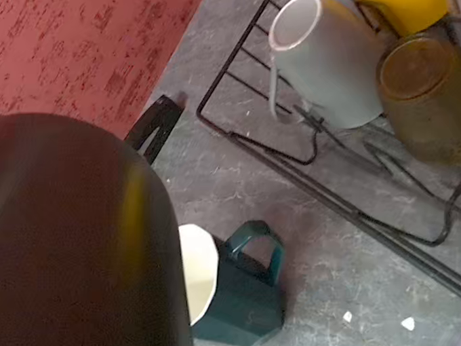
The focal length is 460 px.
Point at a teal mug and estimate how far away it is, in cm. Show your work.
Position in the image: (231, 285)
Endpoints: (231, 235), (238, 345)
Size in the image = √((238 − 231)² + (345 − 235)²) = 110 px
Real size ≈ 8.8 cm
Distance from the camera = focal length × real size ÷ size in the image = 460 × 8.8 ÷ 110 = 36.8 cm
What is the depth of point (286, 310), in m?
0.422
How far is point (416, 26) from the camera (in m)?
0.398
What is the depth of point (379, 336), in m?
0.356
